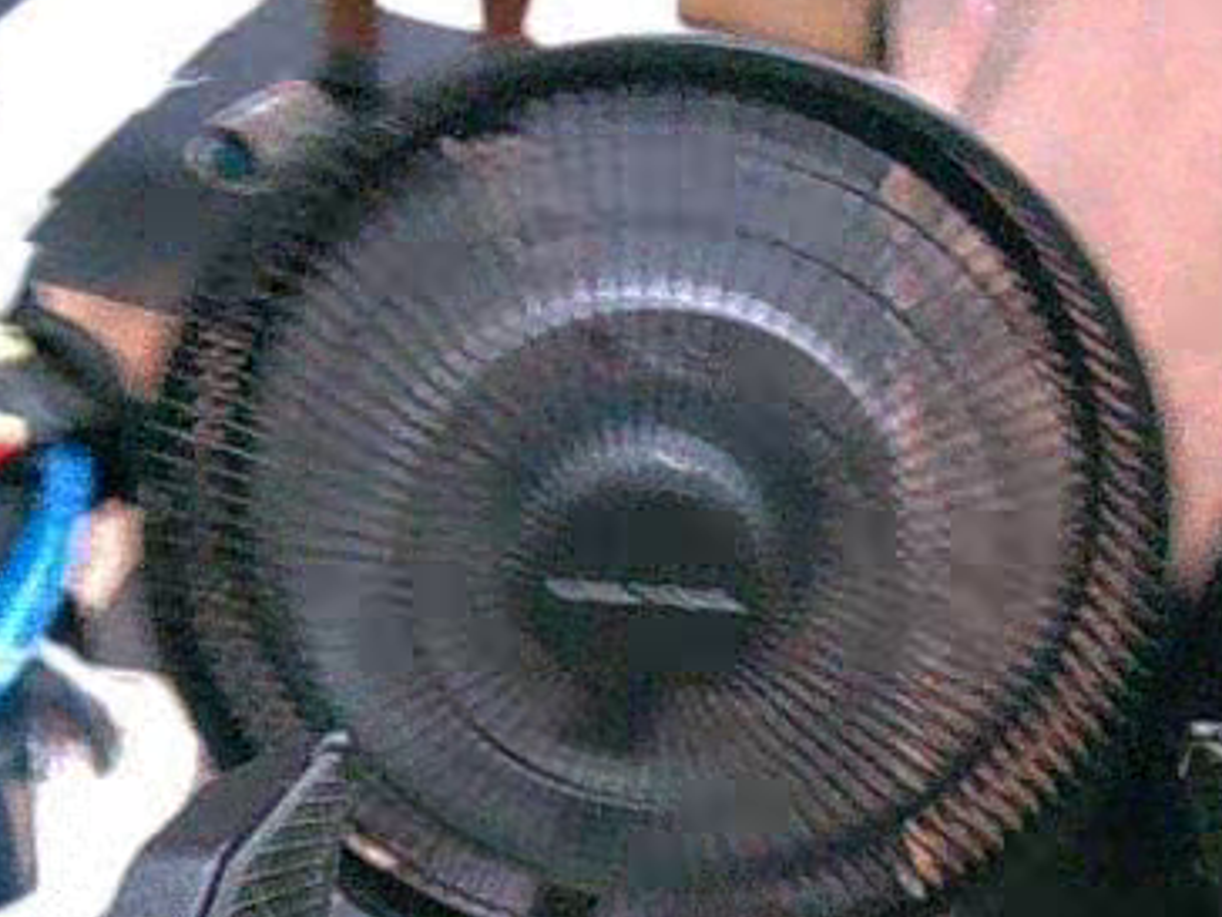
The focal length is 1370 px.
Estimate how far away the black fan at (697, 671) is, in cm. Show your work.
True size: about 33.7 cm
Endpoints: (197, 307), (979, 876)
Size in pixels = sqrt((979 - 197)^2 + (876 - 307)^2) = 967 px
Distance from the camera = focal length * true size / size in pixels = 1370 * 33.7 / 967 = 47.7 cm
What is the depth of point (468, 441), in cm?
44.7
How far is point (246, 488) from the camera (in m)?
0.453
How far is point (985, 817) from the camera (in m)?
0.500
